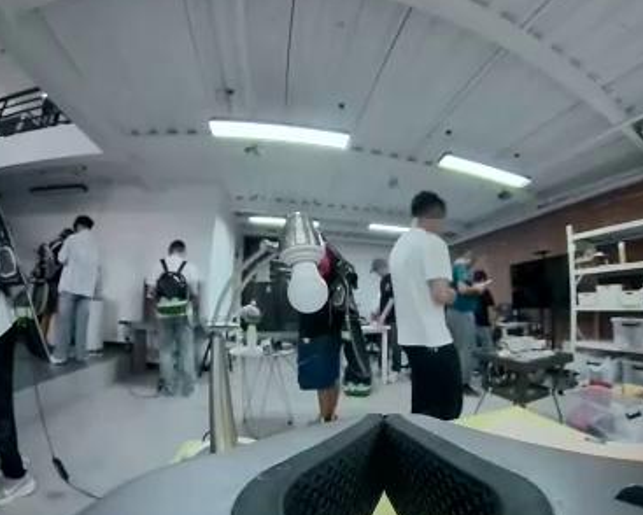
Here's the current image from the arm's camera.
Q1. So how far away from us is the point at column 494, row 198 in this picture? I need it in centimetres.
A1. About 387.4 centimetres.

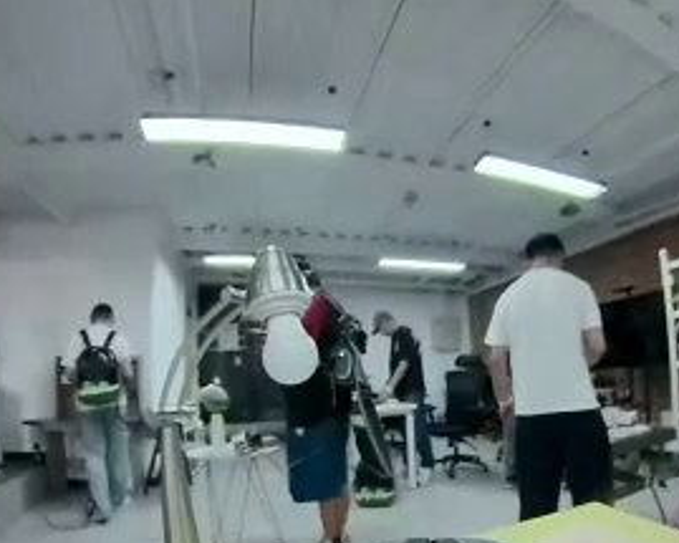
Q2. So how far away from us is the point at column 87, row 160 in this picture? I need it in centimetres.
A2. About 313.3 centimetres.

